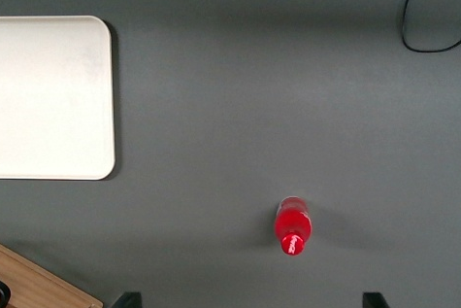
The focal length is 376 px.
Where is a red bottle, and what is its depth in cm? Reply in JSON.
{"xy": [293, 227], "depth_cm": 47.9}
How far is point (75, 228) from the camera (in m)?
0.651
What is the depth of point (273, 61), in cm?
60.6
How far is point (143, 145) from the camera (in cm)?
63.0
